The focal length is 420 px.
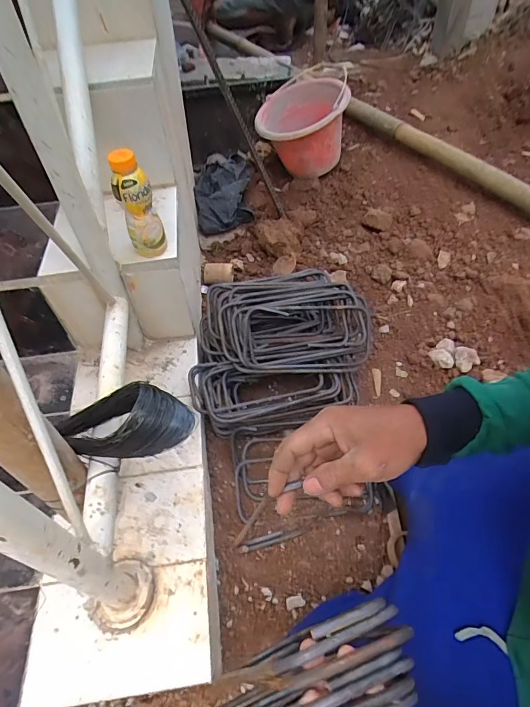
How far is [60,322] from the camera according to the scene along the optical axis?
818mm

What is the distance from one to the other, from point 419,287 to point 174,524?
0.77 meters

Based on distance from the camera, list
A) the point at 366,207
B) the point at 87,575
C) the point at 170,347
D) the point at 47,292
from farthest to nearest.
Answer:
the point at 366,207 > the point at 170,347 > the point at 47,292 > the point at 87,575

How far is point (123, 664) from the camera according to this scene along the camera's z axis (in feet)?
1.82

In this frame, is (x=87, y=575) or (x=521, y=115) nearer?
(x=87, y=575)

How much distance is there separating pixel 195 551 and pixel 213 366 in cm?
32.2

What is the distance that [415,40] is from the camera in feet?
5.73

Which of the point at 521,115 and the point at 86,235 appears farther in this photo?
the point at 521,115

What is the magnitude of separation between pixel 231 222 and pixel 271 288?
471 mm

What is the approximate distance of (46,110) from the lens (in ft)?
1.71

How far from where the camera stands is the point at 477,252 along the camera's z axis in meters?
1.05

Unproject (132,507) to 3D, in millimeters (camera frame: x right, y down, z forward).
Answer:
(-216, 251, 679)

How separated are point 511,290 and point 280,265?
55.6 centimetres

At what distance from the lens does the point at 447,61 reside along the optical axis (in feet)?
4.96

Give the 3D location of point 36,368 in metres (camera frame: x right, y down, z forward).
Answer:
(-0.475, 0.030, 0.862)

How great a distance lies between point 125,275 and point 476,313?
765 mm

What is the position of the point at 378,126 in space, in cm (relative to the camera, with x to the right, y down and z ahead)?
(37.4, -74.7, 136.4)

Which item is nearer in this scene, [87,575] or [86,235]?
[87,575]

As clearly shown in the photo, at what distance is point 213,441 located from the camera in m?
0.80

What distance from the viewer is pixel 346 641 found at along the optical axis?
307 mm

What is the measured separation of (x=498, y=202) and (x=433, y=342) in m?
0.52

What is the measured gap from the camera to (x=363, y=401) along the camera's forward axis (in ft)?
2.93

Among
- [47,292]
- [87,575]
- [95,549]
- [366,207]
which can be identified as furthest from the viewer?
[366,207]
